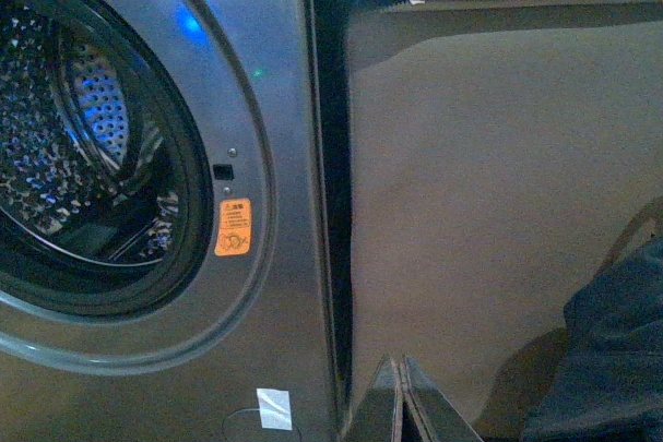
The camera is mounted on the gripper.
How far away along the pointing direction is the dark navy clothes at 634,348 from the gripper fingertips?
125mm
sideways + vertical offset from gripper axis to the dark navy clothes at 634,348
163mm to the right; 103mm down
